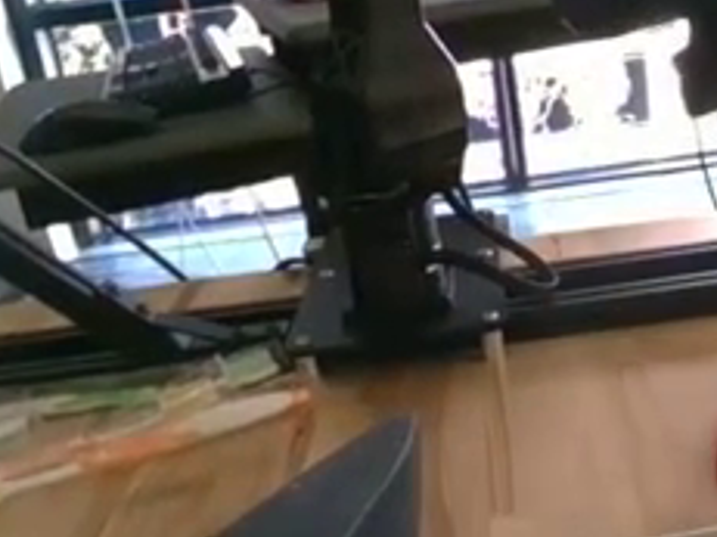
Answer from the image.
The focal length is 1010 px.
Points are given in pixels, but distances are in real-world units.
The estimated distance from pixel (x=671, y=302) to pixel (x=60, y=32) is 3.324 meters.
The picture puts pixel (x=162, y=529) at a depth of 0.469 meters.
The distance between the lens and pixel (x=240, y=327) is 0.632 meters.
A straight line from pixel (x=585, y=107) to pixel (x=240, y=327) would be 2.899 meters long.
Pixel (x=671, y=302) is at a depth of 0.574 meters.
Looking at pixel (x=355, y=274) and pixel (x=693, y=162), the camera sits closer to pixel (x=355, y=274).
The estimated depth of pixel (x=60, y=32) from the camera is 3.580 meters.
